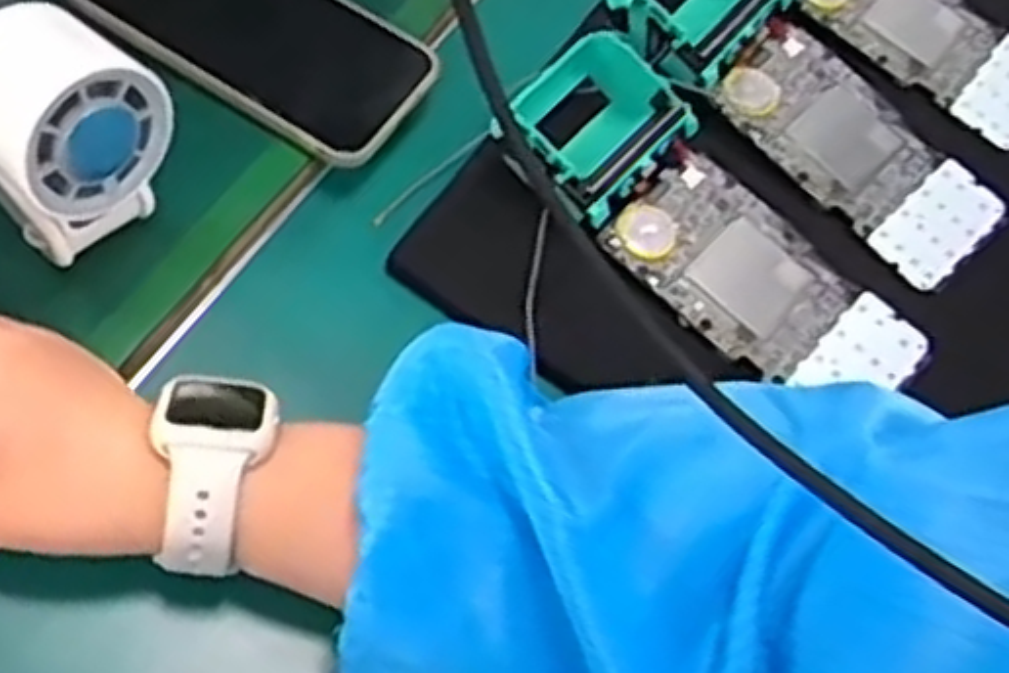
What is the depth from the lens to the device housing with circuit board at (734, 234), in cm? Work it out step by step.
Edge pixels: (560, 57), (892, 389)
True size across the view ≈ 19.2 cm
Apparent size = √((892 - 560)² + (389 - 57)²) = 470 px
Focal length ≈ 1240 px
Depth = focal length × true size / apparent size = 1240 × 19.2 / 470 = 50.7 cm
